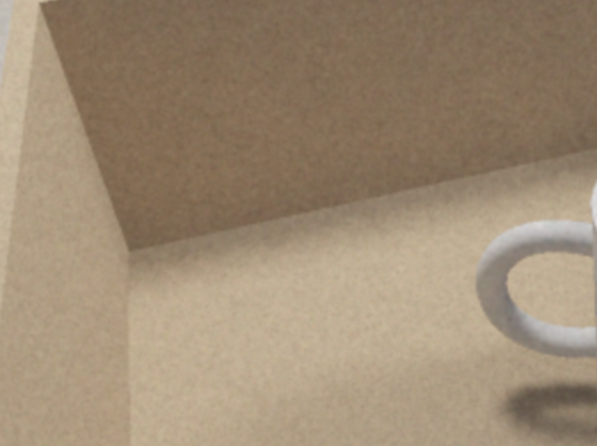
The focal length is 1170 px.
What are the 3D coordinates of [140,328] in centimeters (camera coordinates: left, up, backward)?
(6.1, -4.0, -45.1)

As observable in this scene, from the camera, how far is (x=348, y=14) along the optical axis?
1.426 ft

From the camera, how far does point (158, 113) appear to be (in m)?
0.451

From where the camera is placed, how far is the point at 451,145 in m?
0.476

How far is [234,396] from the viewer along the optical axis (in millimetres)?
413

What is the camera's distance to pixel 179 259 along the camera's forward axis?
479 millimetres

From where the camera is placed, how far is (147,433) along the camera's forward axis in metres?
0.407

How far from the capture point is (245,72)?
0.444 metres

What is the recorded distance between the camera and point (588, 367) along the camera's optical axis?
1.290 ft

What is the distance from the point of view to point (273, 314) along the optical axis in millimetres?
443
